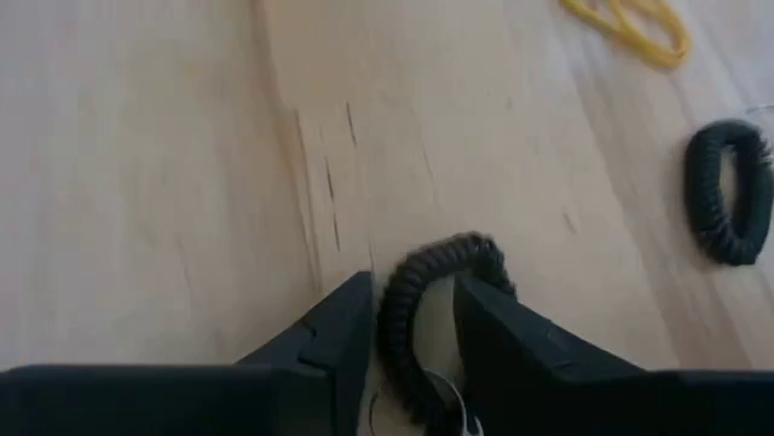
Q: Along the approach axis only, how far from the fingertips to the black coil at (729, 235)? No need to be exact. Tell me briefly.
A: 0.03 m.
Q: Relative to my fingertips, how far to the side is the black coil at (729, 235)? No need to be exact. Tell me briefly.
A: Estimate: 0.11 m right.
